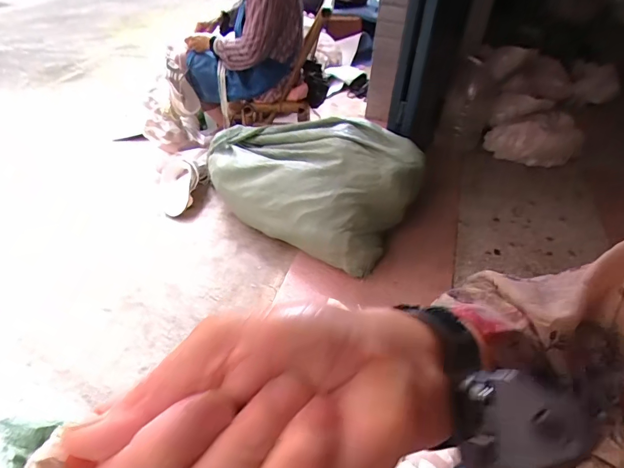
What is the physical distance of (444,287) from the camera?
1.298 meters

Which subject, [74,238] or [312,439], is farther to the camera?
[74,238]

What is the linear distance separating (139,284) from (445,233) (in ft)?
3.487

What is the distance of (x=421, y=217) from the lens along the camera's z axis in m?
1.380

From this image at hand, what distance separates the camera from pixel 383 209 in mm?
1215

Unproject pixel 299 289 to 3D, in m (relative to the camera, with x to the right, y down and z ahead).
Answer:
(-0.038, 0.167, 1.175)

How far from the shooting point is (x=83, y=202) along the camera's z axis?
1.736m

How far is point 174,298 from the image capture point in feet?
3.942

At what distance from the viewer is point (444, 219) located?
1450 millimetres

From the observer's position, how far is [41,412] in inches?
36.43

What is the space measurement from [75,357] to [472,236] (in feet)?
4.310

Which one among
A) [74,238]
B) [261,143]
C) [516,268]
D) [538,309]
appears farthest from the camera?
[74,238]

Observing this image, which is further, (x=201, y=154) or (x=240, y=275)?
(x=201, y=154)

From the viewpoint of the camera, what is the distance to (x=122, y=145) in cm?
195.5

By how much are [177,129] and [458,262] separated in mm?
1224

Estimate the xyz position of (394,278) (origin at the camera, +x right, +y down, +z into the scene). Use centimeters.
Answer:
(26.0, 14.1, 124.4)

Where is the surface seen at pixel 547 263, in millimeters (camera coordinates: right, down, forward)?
(752, 95, 1257)

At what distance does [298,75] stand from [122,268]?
115.6cm

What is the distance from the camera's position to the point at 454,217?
1477 millimetres

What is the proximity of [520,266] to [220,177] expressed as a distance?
1.023m

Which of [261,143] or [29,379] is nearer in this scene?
[29,379]

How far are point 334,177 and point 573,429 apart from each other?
1065 millimetres

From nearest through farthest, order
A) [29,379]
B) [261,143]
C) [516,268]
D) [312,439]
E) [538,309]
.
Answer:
1. [312,439]
2. [538,309]
3. [29,379]
4. [516,268]
5. [261,143]
